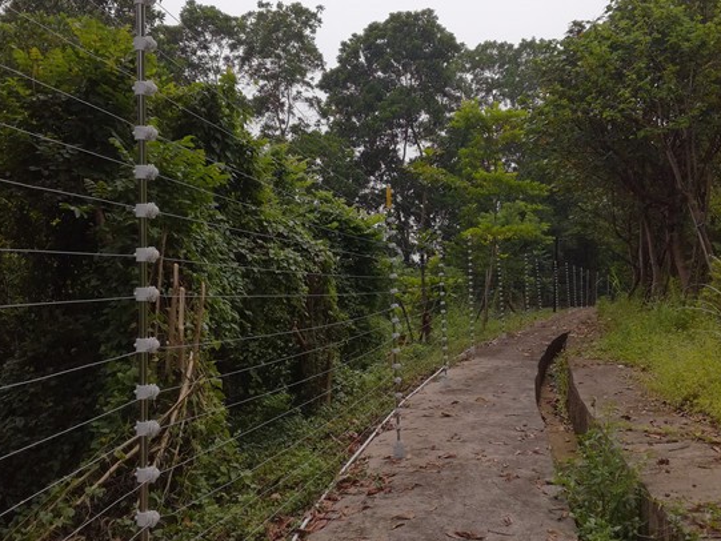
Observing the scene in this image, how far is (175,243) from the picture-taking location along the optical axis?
14.0 ft

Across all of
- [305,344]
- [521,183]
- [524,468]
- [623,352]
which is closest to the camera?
[524,468]

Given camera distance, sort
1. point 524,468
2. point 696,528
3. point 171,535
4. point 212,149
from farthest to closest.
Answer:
1. point 212,149
2. point 524,468
3. point 171,535
4. point 696,528

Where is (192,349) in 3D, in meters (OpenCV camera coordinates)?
(-0.98, 0.46, 3.81)

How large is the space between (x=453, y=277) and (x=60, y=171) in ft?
36.8

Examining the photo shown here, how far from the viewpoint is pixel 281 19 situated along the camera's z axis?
69.1 ft

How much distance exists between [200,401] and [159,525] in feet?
2.36

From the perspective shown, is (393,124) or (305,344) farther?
(393,124)

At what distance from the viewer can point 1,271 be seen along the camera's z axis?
701cm

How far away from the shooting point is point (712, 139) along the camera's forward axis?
11.1 m

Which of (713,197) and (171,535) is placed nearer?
(171,535)

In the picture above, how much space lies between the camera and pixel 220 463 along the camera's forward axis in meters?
4.50

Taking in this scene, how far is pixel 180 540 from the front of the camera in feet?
12.1

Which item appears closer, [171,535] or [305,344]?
[171,535]

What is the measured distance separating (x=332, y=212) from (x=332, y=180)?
10683 mm

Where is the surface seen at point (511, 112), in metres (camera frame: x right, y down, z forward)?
(3.32, -3.48, 13.90)

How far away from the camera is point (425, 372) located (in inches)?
376

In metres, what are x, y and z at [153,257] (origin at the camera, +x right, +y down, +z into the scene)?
(-0.68, -0.04, 2.14)

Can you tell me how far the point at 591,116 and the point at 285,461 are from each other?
347 inches

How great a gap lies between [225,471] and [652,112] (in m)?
9.39

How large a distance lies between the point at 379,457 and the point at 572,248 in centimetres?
2773

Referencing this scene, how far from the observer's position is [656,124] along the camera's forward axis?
1054cm

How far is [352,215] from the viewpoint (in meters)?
10.3
